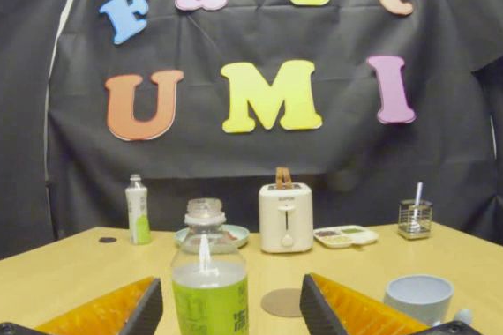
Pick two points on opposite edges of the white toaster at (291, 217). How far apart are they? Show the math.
Real size ≈ 11.7 cm
Edges: (259, 217), (312, 217)
Size in pixels = 312 − 259 = 53 px
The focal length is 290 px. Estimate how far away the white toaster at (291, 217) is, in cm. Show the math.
Distance = focal length × real size ÷ size in pixels = 290 × 11.7 ÷ 53 = 64.0 cm
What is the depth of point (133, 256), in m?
0.599
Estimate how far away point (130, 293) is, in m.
0.123
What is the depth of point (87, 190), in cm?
96.0
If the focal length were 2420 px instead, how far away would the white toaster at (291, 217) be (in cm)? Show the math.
Distance = focal length × real size ÷ size in pixels = 2420 × 11.7 ÷ 53 = 534.2 cm
